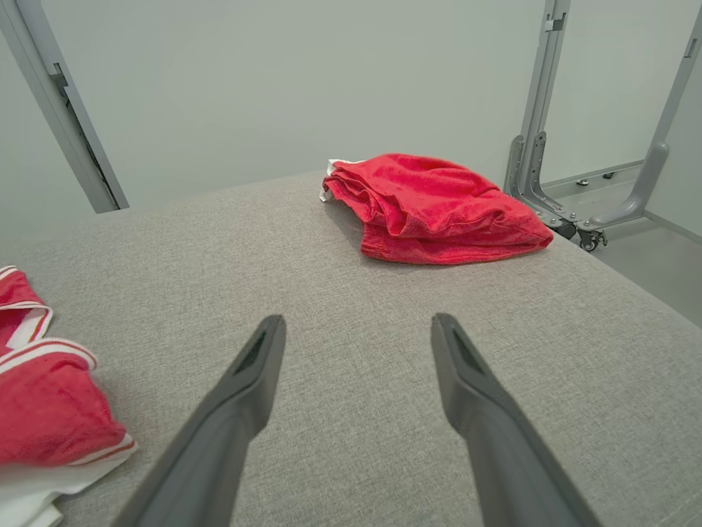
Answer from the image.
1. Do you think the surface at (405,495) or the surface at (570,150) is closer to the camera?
the surface at (405,495)
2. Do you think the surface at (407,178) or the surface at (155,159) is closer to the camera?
the surface at (407,178)
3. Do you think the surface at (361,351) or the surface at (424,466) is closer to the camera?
the surface at (424,466)
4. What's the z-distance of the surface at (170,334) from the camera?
22.8 centimetres
